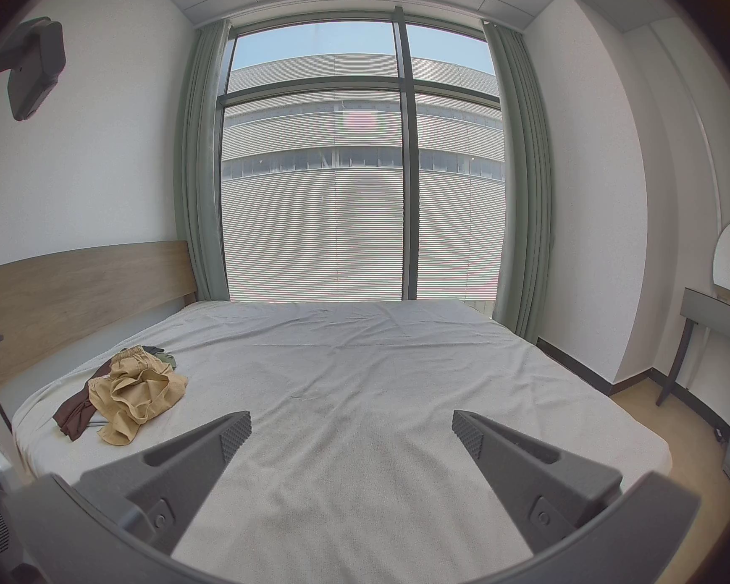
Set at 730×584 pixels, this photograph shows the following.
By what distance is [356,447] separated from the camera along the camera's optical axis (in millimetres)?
366

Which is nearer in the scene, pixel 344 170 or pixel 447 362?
pixel 447 362

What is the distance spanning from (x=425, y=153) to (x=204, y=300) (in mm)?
1914

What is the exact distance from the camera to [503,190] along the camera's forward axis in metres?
1.395

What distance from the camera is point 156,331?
0.821 meters

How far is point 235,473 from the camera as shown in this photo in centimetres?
28.0

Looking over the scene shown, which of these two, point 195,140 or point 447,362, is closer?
point 447,362

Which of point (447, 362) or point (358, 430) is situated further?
point (447, 362)

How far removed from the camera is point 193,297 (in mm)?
1354

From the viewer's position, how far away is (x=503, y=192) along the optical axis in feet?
4.585

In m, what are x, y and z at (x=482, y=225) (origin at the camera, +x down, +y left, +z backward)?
(-0.484, -0.854, -1.449)

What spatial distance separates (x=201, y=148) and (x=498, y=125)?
2196 mm

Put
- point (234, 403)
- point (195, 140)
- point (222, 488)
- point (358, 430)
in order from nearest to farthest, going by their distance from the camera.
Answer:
point (222, 488), point (358, 430), point (234, 403), point (195, 140)

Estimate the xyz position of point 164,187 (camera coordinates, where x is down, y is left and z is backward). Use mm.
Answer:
(-769, 1395, -1088)

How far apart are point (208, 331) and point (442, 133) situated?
191.6cm

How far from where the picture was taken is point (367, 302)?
1397 millimetres

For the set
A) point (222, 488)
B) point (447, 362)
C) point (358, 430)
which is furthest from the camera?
point (447, 362)

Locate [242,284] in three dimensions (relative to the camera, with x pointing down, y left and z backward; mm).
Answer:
(-63, 924, -1502)

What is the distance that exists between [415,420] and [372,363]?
0.908ft

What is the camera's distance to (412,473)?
0.995 ft

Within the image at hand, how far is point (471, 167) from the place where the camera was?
1.372 metres

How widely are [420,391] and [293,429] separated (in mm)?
333

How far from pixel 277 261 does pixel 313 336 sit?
0.845 m
